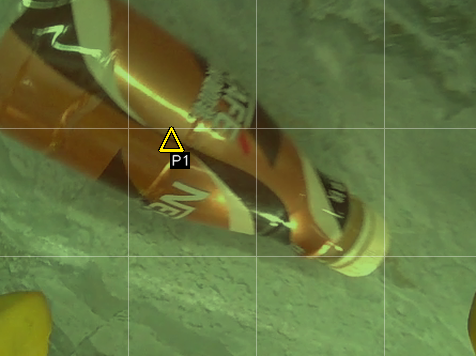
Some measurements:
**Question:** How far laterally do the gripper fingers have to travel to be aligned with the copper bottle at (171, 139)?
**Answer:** 2.6 centimeters to the left.

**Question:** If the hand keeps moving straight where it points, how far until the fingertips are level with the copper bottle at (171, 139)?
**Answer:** 5.0 centimeters.

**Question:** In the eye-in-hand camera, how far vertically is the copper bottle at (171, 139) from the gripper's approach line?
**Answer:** 2.0 centimeters up.

